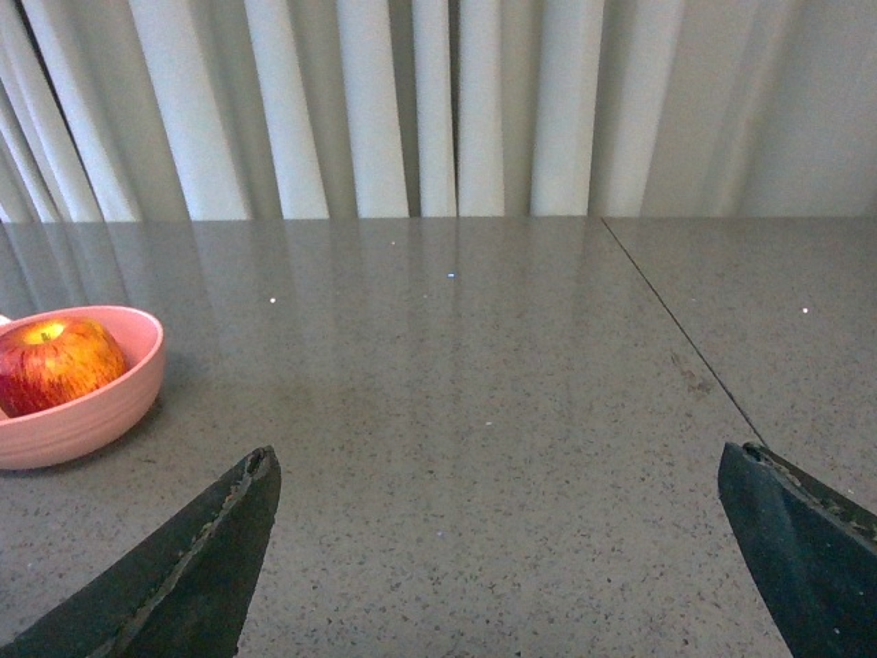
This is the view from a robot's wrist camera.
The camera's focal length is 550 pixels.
1. Estimate how far the bowl near (89, 413) sits to the left or right of the gripper tips. (Unit: centimeters)
From here, 20.6 cm to the left.
2. Forward gap along the gripper's axis between gripper tips and the bowl near (89, 413) in centimeters?
About 16.6 cm along the axis.
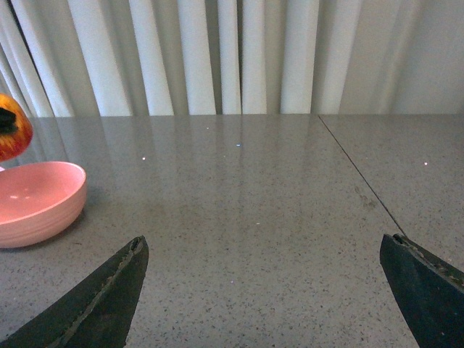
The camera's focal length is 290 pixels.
3. Estimate how far the bowl near (37, 200) sits to the left or right of the gripper tips. (Unit: centimeters)
From here, 27.2 cm to the left.
4. Forward gap along the gripper's axis between gripper tips and the apple near (14, 134) in centimeters?
About 22.5 cm along the axis.
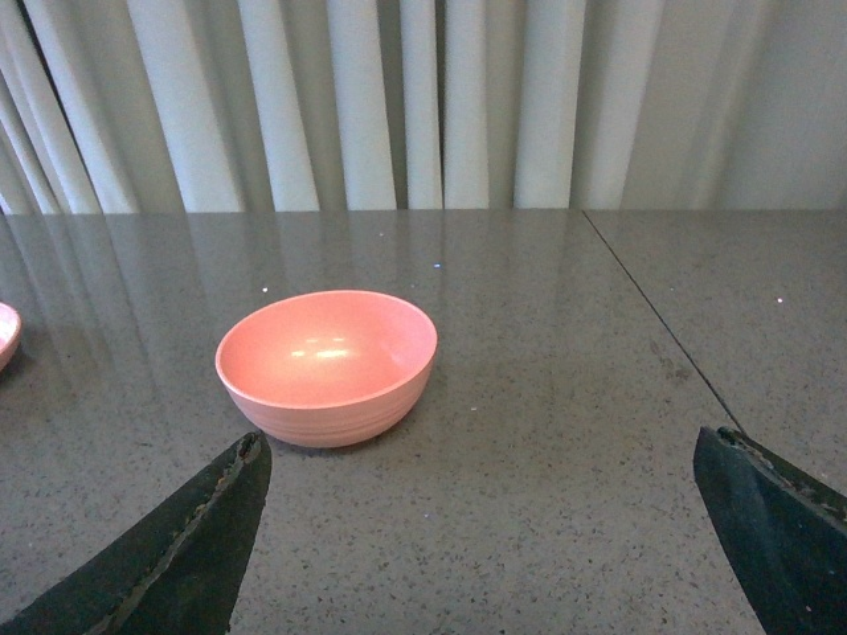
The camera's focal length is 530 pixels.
5. Estimate how far the bowl near (328, 364) sits to the left or right of the gripper tips. (Unit: centimeters)
From here, 8.1 cm to the left.
6. Forward gap along the gripper's axis between gripper tips and the bowl near (328, 364) in centimeters?
About 25.6 cm along the axis.
